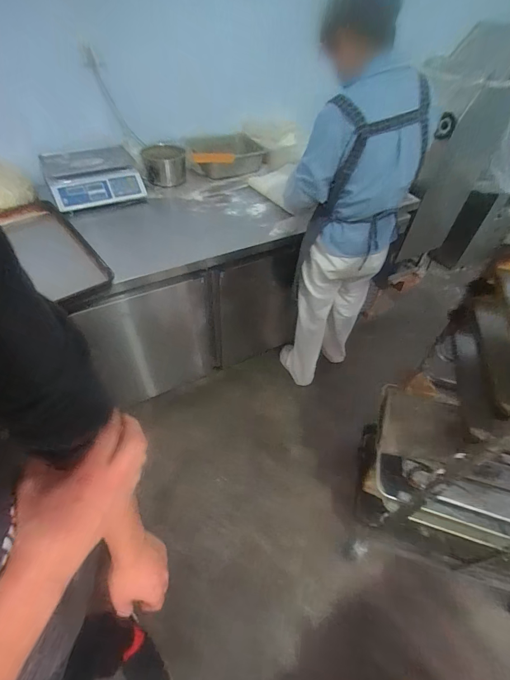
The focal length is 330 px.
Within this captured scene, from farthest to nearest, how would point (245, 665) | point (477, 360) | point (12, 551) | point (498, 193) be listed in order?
point (498, 193) > point (245, 665) > point (477, 360) > point (12, 551)

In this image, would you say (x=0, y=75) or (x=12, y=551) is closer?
(x=12, y=551)

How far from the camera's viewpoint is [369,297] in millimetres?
2123

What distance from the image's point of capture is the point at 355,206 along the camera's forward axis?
100.1 centimetres

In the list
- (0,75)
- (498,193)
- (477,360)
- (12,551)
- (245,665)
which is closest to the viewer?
(12,551)

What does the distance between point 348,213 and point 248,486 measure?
1.142 meters

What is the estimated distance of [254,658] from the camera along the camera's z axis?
42.06 inches

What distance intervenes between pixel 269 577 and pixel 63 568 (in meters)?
1.120

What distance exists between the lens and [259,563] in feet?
4.051

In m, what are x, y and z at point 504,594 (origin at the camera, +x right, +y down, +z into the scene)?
(0.834, 0.849, 1.118)

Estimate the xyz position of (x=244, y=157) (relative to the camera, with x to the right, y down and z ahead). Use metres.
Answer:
(-0.044, -0.778, 1.426)

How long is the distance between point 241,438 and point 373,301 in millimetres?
1209

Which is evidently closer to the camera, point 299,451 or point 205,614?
point 205,614

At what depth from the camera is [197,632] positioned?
1.115 metres

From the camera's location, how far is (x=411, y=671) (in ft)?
3.344

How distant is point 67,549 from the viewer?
1.061 feet

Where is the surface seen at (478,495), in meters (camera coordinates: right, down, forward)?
(0.601, 0.417, 0.899)

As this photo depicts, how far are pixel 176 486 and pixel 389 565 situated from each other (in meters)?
0.841

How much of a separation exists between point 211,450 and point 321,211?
111.8cm

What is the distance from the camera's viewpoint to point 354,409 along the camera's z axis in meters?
1.692

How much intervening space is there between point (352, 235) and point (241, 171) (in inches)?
26.57

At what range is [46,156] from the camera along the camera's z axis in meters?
1.421
